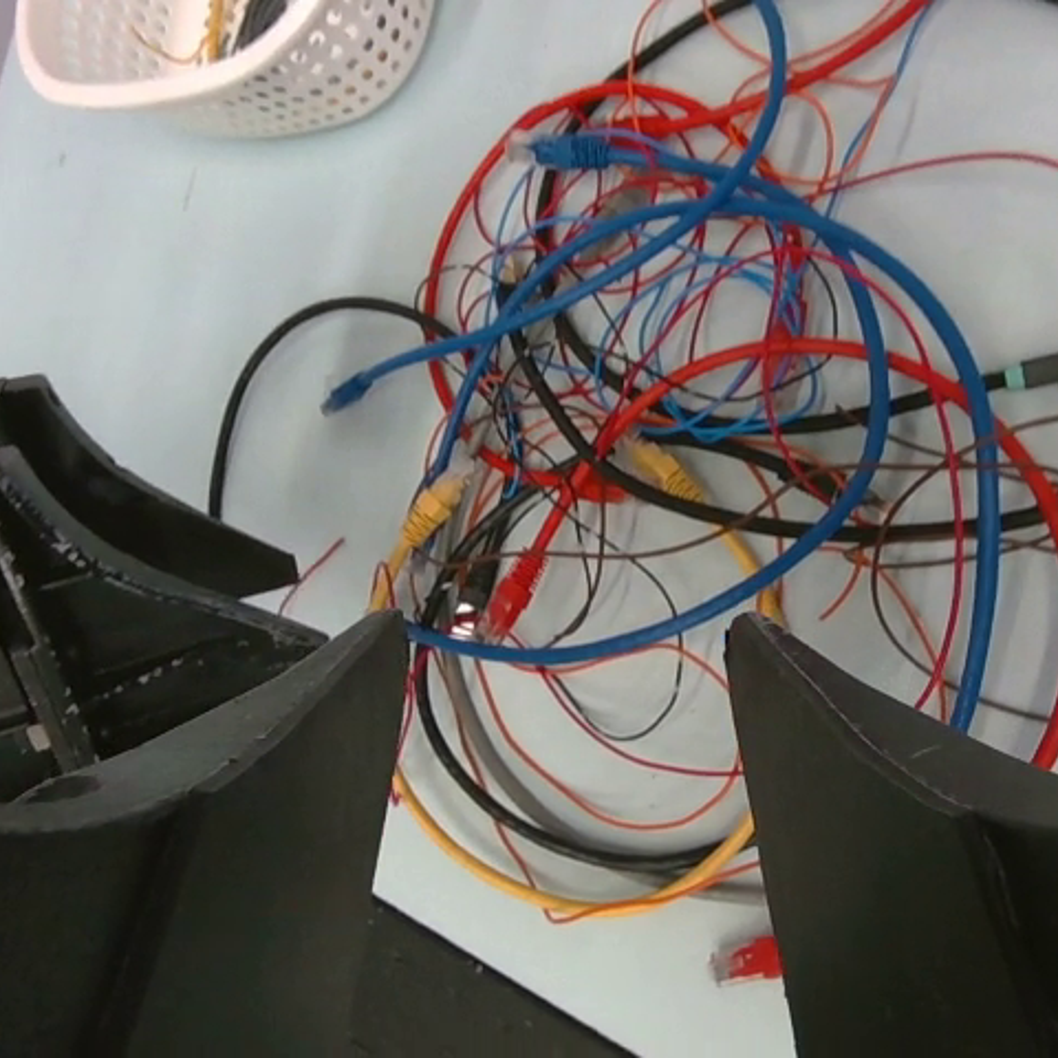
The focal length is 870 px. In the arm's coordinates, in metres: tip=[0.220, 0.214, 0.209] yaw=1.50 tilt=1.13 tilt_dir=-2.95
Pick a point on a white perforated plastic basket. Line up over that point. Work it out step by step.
White perforated plastic basket: pixel (333, 56)
Spot straight below the gripper: (824, 661)
Offset right in the image ≈ -0.188 m
Offset up in the image ≈ 0.272 m
Image right, in the arm's axes = (cos(yaw), sin(yaw)) = (cos(1.50), sin(1.50)) = (0.071, 0.997)
Image up, in the arm's axes = (-sin(yaw), cos(yaw)) = (-0.997, 0.071)
Move = offset right × image right + offset up × image up = -0.188 × (0.071, 0.997) + 0.272 × (-0.997, 0.071) = (-0.285, -0.168) m
New position = tip + move = (0.220, 0.214) + (-0.285, -0.168) = (-0.065, 0.046) m
Distance to move = √((-0.285)² + (-0.168)²) = 0.331 m
Lined up already (within 0.02 m)? 0.331 ≥ 0.02, so no
